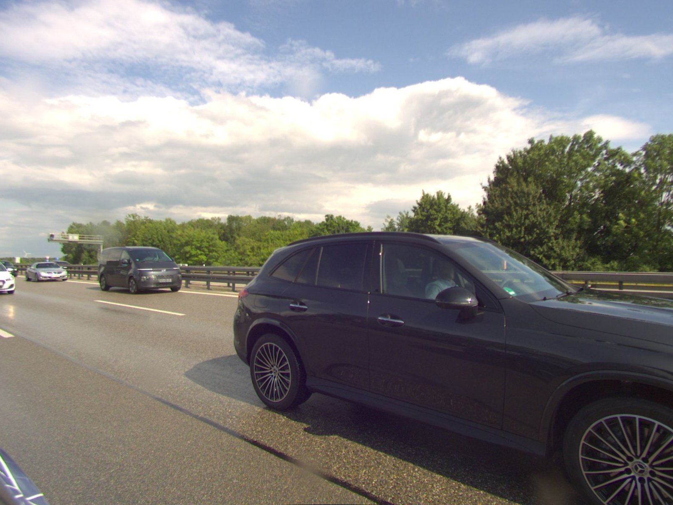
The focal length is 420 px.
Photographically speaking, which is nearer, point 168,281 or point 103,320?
point 103,320

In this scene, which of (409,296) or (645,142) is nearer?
(409,296)

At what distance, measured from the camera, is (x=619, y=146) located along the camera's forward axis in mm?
33101

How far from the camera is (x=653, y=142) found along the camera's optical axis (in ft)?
98.2

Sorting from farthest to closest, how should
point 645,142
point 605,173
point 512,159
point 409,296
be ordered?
1. point 512,159
2. point 605,173
3. point 645,142
4. point 409,296

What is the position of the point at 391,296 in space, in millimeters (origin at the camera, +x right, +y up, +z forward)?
(530, -407, 4016)

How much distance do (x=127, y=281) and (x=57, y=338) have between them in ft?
33.6

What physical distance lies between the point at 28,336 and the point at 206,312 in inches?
155

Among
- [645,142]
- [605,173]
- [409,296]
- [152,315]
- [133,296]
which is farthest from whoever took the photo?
[605,173]

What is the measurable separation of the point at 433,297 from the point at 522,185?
3163 centimetres

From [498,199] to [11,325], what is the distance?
105 feet

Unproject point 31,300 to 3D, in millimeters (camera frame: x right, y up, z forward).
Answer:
(-11295, -1716, 15465)

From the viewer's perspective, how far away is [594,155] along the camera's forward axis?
3527 cm

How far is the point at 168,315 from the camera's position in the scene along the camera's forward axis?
1077 cm

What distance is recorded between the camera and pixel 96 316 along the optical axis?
1067 centimetres

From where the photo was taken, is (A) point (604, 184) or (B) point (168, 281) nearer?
(B) point (168, 281)

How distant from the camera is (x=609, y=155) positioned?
35.2 meters

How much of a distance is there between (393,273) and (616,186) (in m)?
36.6

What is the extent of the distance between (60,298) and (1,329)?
26.6 feet

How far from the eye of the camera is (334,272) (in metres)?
4.63

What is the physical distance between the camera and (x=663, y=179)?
30.2m

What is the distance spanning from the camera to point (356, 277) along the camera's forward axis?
11.7ft

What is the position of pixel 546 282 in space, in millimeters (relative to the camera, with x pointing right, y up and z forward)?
(1936, -269, 3883)
